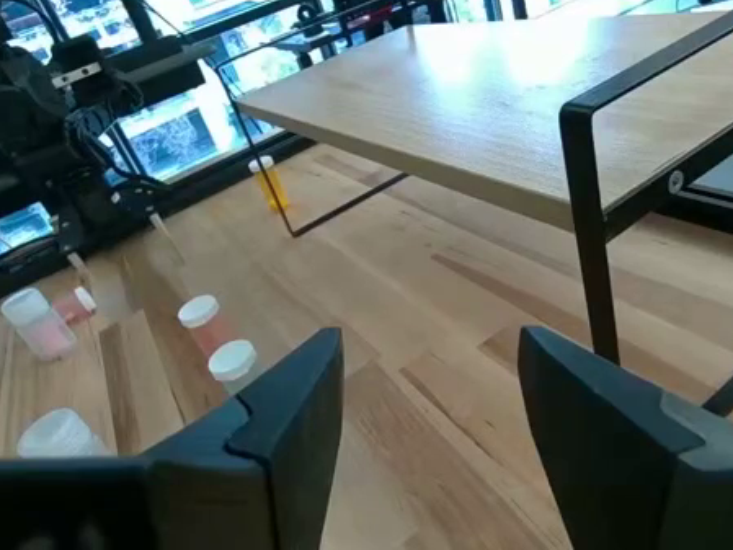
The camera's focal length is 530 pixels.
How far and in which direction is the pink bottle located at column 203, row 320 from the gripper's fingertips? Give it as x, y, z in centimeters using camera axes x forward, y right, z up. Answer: [23.8, -13.3, -2.3]
